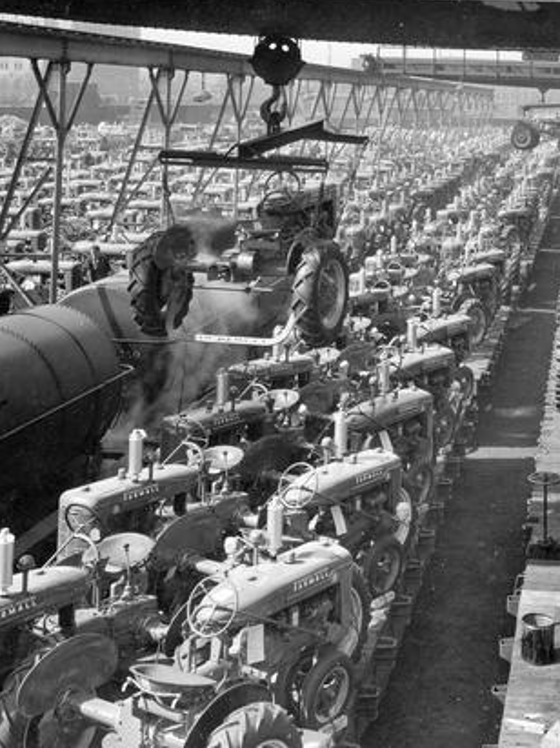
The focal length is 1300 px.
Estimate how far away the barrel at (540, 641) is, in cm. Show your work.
Opposite edges: (538, 612), (538, 665)
True size: about 38.1 cm
Size in pixels = 665 - 612 = 53 px
Depth = focal length * true size / size in pixels = 1300 * 38.1 / 53 = 934.5 cm
